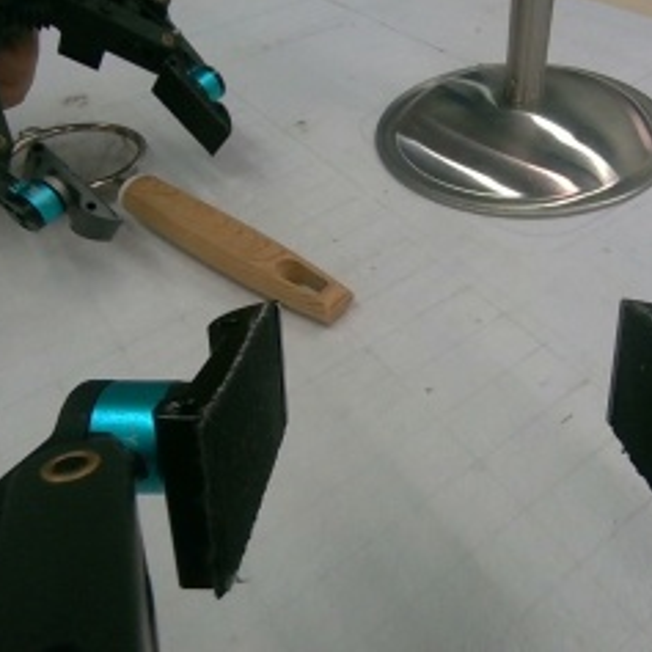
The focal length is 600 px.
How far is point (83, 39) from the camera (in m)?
0.246
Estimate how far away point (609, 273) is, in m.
0.230
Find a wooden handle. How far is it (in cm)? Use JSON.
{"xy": [199, 229], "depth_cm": 23.9}
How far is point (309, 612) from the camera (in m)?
0.153
